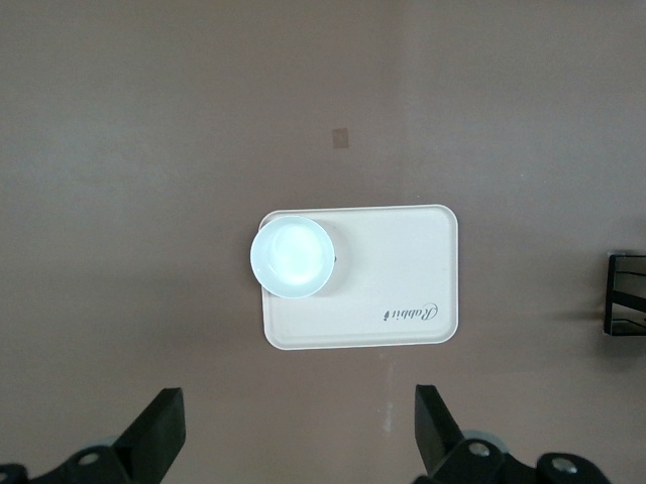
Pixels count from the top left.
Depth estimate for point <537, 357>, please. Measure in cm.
63 cm

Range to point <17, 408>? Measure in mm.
626 mm

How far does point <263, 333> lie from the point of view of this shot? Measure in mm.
620 mm

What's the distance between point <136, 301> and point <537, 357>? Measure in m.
0.65 m

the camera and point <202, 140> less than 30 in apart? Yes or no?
Yes

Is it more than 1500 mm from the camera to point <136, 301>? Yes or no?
No

